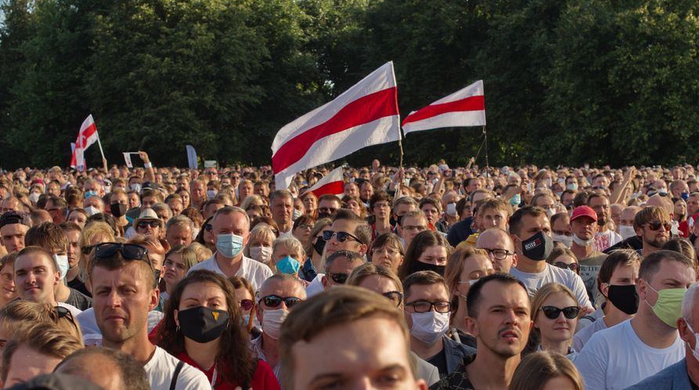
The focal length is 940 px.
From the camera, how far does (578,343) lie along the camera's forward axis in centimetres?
603

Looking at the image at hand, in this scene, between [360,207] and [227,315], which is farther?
[360,207]

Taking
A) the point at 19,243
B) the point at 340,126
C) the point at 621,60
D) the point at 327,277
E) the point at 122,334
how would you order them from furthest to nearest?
1. the point at 621,60
2. the point at 340,126
3. the point at 19,243
4. the point at 327,277
5. the point at 122,334

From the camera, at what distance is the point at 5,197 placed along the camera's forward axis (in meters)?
12.6

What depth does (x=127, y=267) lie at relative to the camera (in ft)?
14.8

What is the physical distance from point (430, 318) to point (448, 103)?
1229cm

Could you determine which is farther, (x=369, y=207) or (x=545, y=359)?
(x=369, y=207)

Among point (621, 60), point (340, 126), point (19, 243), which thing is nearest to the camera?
point (19, 243)

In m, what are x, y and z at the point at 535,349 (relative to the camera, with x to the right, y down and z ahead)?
(1.16, 0.96, 5.88)

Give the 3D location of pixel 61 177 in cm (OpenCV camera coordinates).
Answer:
(-712, -44, 2328)

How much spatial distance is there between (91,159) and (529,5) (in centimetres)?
2510

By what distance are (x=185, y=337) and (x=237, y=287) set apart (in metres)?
1.30

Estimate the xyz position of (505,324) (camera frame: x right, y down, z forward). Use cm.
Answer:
(82, 68, 496)

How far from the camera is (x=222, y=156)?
51104 millimetres

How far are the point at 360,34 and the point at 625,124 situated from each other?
18.8 m

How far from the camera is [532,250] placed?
783 cm

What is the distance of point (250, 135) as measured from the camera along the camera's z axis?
169 ft

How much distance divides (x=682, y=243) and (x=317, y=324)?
6126mm

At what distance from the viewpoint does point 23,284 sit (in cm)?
607

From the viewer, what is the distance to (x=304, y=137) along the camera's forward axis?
38.7ft

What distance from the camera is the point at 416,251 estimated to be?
7508 millimetres

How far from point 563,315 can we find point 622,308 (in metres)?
0.55

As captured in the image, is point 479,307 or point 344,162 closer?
point 479,307
